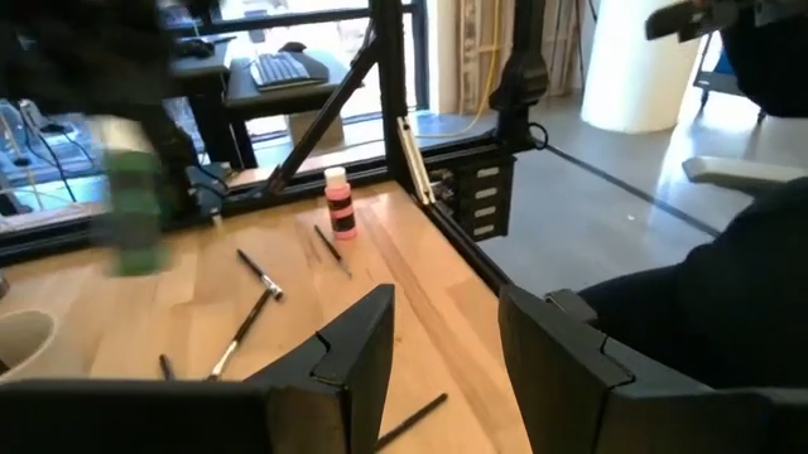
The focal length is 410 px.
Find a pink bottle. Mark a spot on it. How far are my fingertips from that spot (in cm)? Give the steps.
Where the fingertips would meet: pixel (445, 302), depth ≈ 11.0 cm
Pink bottle: pixel (337, 187), depth ≈ 54.2 cm
Ahead = object depth - fingertip depth = 54.2 - 11.0 = 43.2 cm
Right of the fingertips ≈ -10.3 cm
Down from the fingertips ≈ -7.7 cm
Straight-line distance = √(ahead² + right² + down²) = √(43.2² + (-10.3)² + (-7.7)²) = 45.1 cm
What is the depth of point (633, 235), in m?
2.095
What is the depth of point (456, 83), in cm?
359.2
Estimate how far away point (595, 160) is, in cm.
287.9
